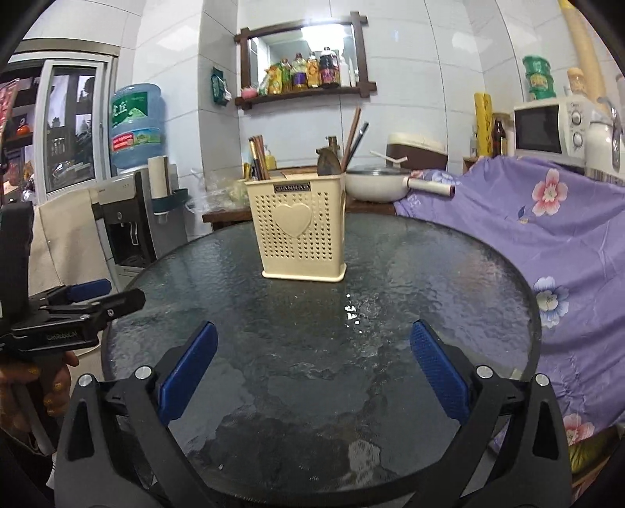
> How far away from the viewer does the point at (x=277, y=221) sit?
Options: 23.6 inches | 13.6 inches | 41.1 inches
13.6 inches
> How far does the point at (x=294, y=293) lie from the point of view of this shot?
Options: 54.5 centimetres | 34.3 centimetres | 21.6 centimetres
34.3 centimetres
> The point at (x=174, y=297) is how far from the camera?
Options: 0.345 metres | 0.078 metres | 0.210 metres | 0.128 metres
0.345 metres
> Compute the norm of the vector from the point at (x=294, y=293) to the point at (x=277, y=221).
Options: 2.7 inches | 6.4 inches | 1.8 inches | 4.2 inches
4.2 inches
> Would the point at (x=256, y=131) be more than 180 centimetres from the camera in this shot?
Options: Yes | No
No
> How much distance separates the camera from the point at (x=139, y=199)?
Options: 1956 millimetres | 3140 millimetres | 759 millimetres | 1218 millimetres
759 millimetres
